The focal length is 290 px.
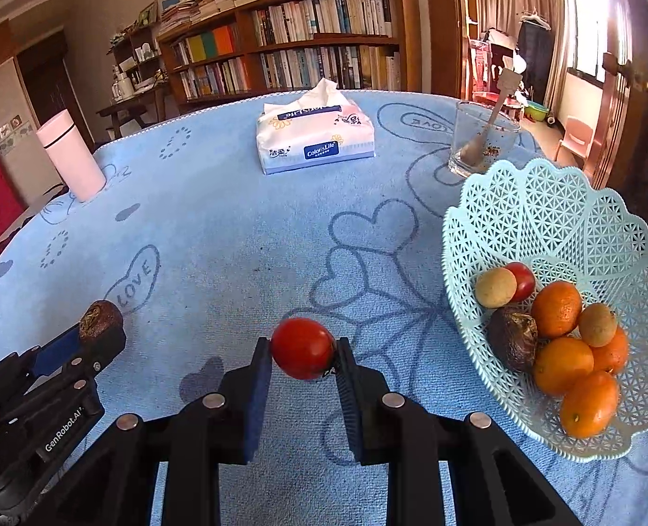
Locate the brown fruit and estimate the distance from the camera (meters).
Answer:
[99,316], 0.146 meters

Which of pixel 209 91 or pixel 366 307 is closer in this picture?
pixel 366 307

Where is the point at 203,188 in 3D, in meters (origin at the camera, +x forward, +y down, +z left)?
(0.297, -0.085, 0.134)

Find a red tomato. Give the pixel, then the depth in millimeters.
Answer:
(303, 346), 108 millimeters

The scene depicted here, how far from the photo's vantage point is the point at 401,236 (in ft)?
0.73

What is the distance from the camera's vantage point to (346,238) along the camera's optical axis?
22.6 centimetres

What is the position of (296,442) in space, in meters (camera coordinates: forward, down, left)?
(0.133, 0.096, 0.013)

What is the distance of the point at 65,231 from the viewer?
27.5cm

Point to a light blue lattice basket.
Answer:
(552, 211)

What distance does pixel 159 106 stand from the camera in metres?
1.58

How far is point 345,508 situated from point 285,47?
1.52m

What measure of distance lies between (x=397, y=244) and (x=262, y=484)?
0.19 m

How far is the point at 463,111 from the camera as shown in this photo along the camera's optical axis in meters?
0.24

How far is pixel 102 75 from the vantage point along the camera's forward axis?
197.4 centimetres

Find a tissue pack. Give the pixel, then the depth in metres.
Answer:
(313, 137), 0.281 metres

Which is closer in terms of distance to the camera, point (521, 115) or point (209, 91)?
point (209, 91)

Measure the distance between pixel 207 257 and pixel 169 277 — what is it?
38 millimetres

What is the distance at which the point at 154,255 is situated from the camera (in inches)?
9.35

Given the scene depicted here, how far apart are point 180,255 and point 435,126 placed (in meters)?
0.36

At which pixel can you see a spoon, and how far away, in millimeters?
[480, 141], 239 millimeters

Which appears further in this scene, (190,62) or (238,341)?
(190,62)

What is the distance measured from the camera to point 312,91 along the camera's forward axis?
0.32 meters
